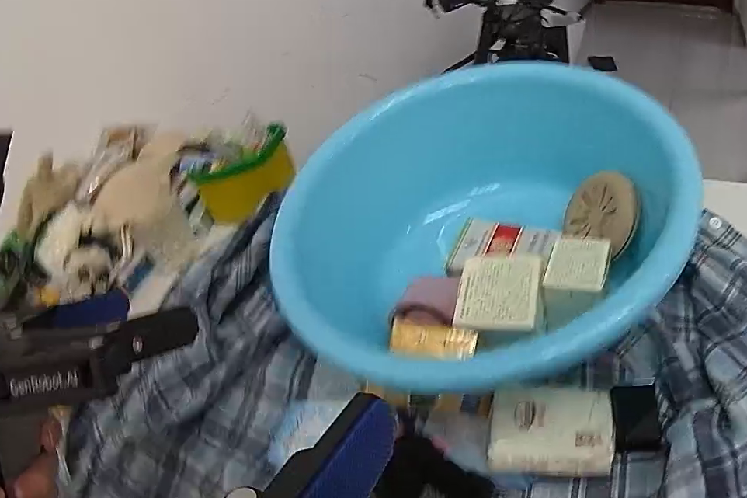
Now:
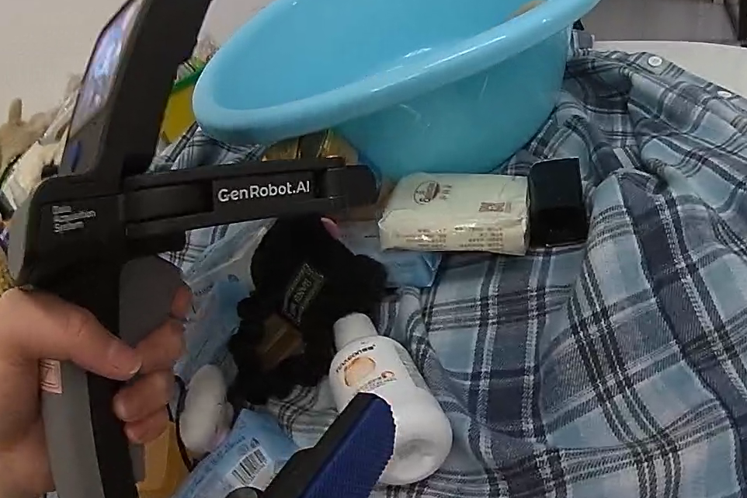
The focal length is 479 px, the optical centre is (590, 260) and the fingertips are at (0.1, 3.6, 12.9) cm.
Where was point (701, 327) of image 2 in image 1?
out of view
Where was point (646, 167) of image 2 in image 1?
[710, 386]
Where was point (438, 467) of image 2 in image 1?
out of view
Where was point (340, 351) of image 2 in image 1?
out of view
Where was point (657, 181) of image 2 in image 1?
[720, 411]
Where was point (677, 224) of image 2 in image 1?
[736, 470]
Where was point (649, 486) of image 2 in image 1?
out of view
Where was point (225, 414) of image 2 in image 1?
out of view
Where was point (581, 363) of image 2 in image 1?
out of view
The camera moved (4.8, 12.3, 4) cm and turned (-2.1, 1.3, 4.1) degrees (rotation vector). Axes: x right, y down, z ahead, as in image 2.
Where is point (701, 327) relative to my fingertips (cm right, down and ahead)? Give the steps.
Match in image 1: out of view, so can't triangulate
Depth by eye ≈ 20.6 cm
Right of the camera ≈ 4.9 cm
Down from the camera ≈ 3.0 cm
Offset = (right, down, depth) - fingertips = (4.9, 3.0, 20.6) - (0.1, 3.6, 12.9) = (4.8, -0.6, 7.7) cm
If I closed now, would that point be between the fingertips? no
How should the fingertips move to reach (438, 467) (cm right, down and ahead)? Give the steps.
Match in image 1: out of view, so can't triangulate
Depth by eye ≈ 16.4 cm
Right of the camera ≈ -5.8 cm
Down from the camera ≈ 7.9 cm
Offset = (right, down, depth) - fingertips = (-5.8, 7.9, 16.4) - (0.1, 3.6, 12.9) = (-5.9, 4.3, 3.5) cm
If I closed now, would that point be between the fingertips? no
